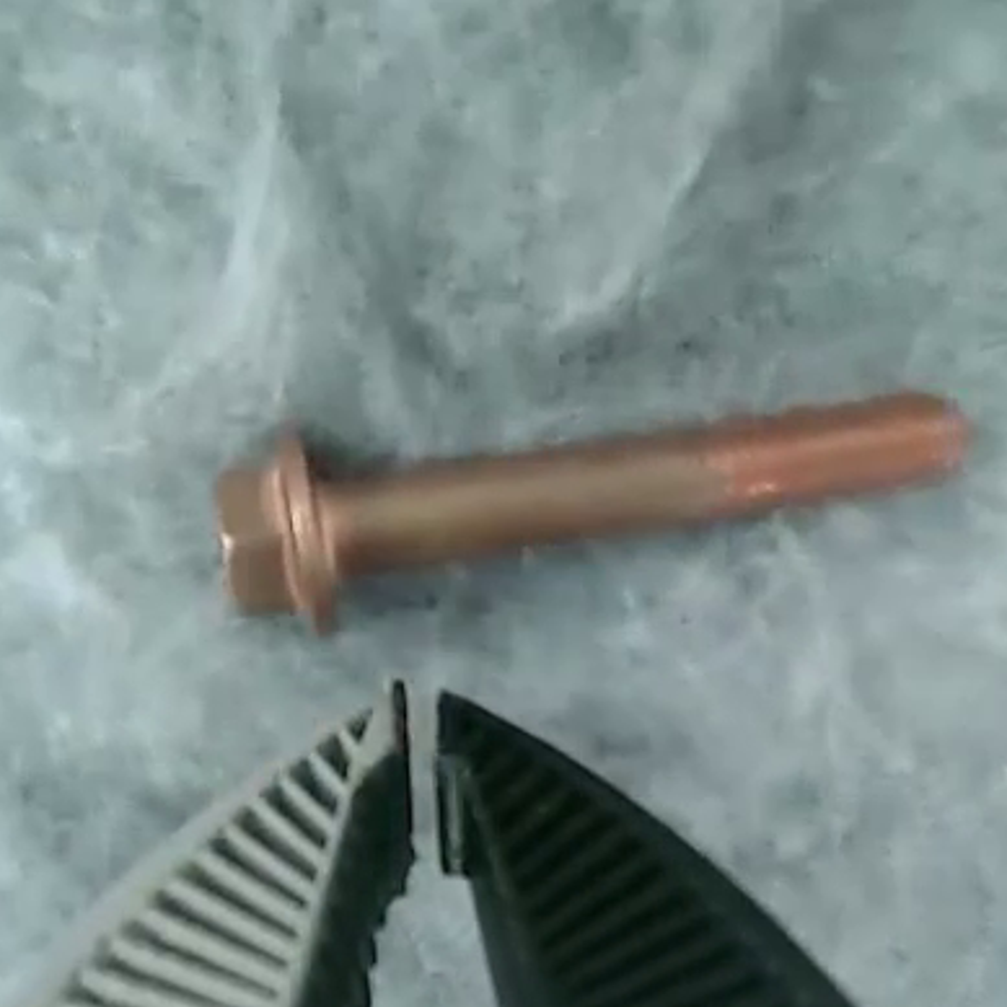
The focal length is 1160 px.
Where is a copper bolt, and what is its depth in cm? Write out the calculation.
Pixel: (594, 498)
Edge pixels: (218, 536), (884, 491)
Apparent size = √((884 - 218)² + (536 - 491)²) = 668 px
Real size ≈ 7.1 cm
Distance = focal length · real size / apparent size = 1160 · 7.1 / 668 = 12.3 cm
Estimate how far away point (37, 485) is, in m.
0.122
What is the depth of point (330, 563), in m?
0.123
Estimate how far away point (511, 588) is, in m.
0.130
